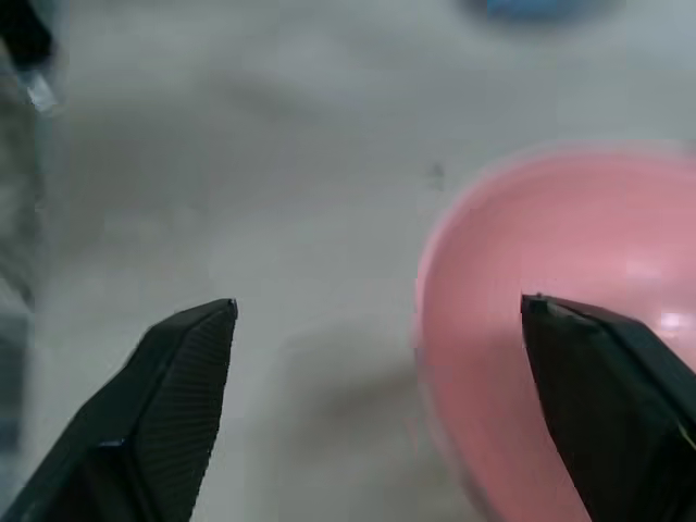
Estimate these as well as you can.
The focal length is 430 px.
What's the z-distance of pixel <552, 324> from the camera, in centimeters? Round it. approximately 9 cm
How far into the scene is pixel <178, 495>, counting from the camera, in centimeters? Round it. approximately 7 cm
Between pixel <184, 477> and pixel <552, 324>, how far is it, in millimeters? approximately 73 mm
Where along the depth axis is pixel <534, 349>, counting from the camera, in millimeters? approximately 94 mm
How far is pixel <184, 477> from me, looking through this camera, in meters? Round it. approximately 0.07 m
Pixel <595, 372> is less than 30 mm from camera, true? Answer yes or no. no
